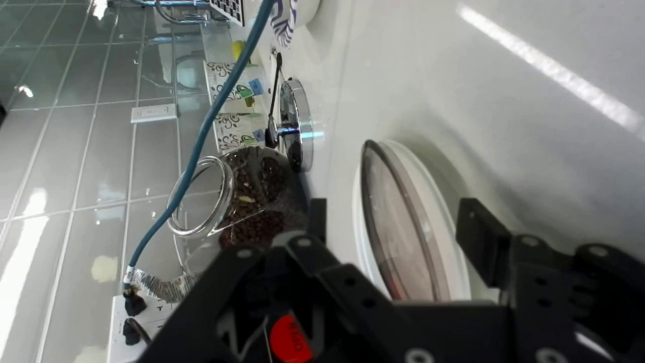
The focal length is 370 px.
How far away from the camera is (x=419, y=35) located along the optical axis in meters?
0.211

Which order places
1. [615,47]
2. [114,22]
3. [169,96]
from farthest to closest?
[114,22], [169,96], [615,47]

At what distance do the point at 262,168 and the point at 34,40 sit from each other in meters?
1.332

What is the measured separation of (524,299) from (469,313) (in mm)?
13

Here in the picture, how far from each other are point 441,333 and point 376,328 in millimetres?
19

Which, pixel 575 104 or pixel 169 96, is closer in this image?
pixel 575 104

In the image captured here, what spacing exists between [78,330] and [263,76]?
550mm

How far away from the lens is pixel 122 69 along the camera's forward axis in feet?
3.981

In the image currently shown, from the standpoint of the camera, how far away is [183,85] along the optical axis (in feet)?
3.784

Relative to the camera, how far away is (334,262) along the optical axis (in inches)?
4.40

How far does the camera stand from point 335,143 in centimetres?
38.7

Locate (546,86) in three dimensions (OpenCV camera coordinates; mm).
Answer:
(82, -36, 138)

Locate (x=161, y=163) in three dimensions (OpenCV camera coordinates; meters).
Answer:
(-0.391, -0.047, 0.879)

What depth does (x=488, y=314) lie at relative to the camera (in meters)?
0.092

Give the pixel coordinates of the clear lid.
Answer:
(395, 227)

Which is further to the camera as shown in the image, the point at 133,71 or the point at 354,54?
the point at 133,71

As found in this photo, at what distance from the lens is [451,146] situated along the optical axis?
198 mm

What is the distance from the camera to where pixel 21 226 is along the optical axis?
71.9 cm

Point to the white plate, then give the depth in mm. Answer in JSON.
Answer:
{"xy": [439, 220], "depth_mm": 180}
